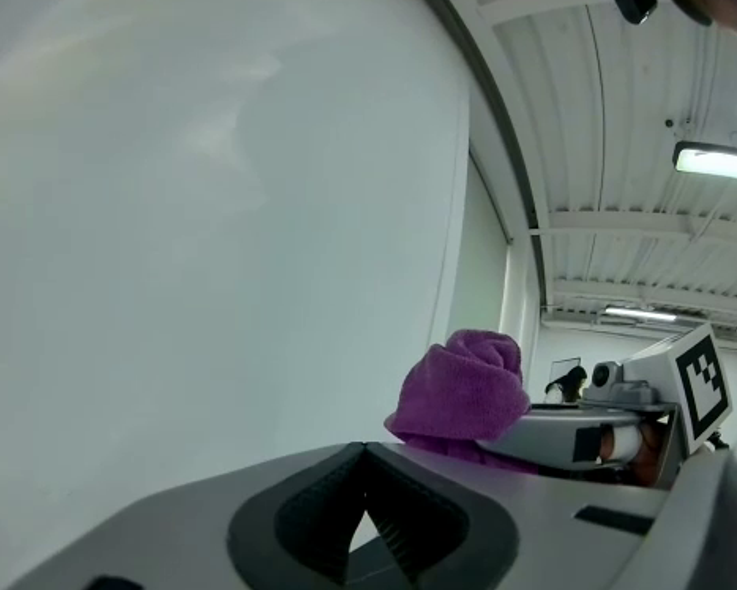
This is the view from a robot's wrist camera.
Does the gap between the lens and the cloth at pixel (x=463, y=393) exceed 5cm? yes
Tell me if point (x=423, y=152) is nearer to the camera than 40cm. no
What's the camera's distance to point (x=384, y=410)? 46.6cm
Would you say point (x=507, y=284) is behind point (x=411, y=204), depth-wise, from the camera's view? yes
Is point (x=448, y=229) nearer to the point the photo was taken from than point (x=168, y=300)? no
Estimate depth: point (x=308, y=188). 33.5cm
